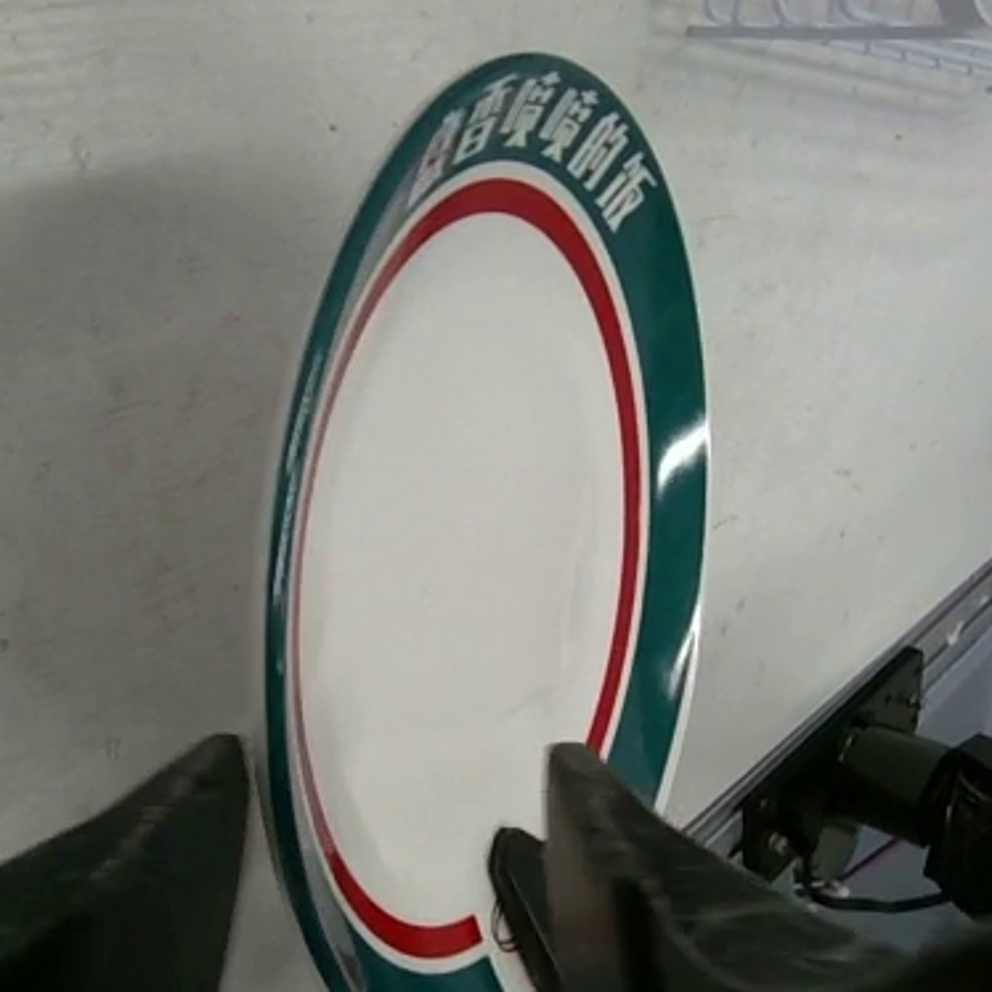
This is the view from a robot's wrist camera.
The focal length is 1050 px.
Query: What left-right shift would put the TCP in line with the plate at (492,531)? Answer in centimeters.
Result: 1.8 cm right
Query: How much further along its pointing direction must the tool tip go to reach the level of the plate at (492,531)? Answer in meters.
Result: 0.087 m
